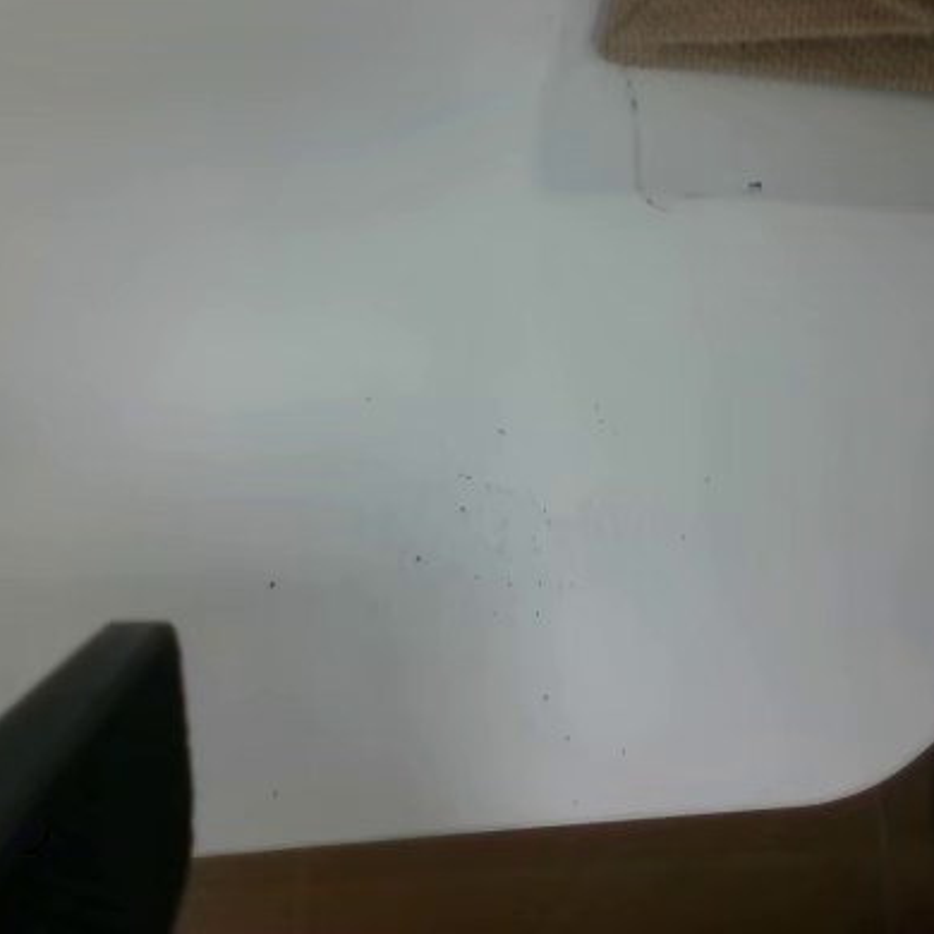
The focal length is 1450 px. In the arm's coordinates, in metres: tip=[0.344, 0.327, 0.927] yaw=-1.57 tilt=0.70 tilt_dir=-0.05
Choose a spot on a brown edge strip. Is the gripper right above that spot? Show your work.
Brown edge strip: pixel (537, 872)
Spot straight below the gripper: (497, 781)
Offset right in the picture ≈ 0.009 m
Offset up in the picture ≈ -0.019 m
Picture right, in the arm's axes = (cos(yaw), sin(yaw)) = (cos(-1.57), sin(-1.57)) = (0.001, -1.000)
Picture up, in the arm's axes = (-sin(yaw), cos(yaw)) = (1.000, 0.001)
Move = offset right × picture right + offset up × picture up = 0.009 × (0.001, -1.000) + (-0.019) × (1.000, 0.001) = (-0.019, -0.009) m
Target = tip + move = (0.344, 0.327) + (-0.019, -0.009) = (0.325, 0.318) m
Distance to move = √((-0.019)² + (-0.009)²) = 0.021 m
Lined up (within 0.02 m)? 0.021 ≥ 0.02, so no
